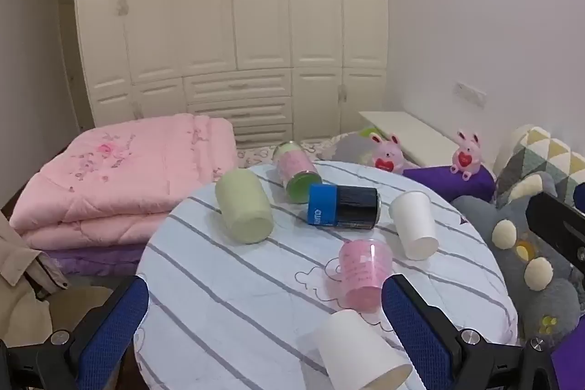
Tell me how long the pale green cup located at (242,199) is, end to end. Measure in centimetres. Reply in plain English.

The true length of the pale green cup located at (242,199), not its pixel size, is 12 centimetres.

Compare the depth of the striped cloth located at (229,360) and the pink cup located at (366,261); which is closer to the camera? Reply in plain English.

Of the striped cloth located at (229,360) and the pink cup located at (366,261), the one in front from the camera's view is the striped cloth.

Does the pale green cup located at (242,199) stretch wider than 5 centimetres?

Yes

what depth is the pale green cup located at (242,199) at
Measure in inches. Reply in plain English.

The range from the camera to the pale green cup located at (242,199) is 16 inches.

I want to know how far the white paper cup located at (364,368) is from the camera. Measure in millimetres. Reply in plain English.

The estimated depth of the white paper cup located at (364,368) from the camera is 181 millimetres.

